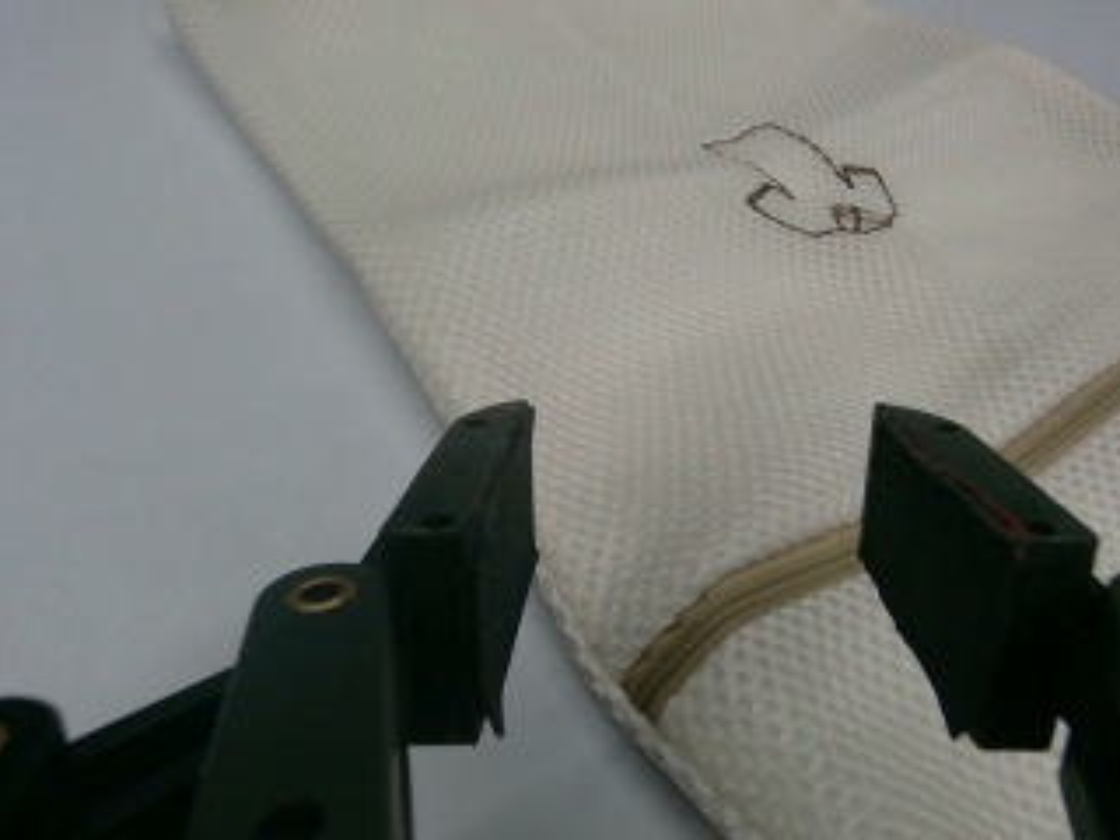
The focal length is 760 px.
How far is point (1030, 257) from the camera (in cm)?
25.2
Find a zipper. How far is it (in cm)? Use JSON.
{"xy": [813, 565], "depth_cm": 15.7}
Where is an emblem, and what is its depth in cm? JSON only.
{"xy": [803, 180], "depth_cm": 26.0}
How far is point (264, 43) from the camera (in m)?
0.273
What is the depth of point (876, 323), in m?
0.218
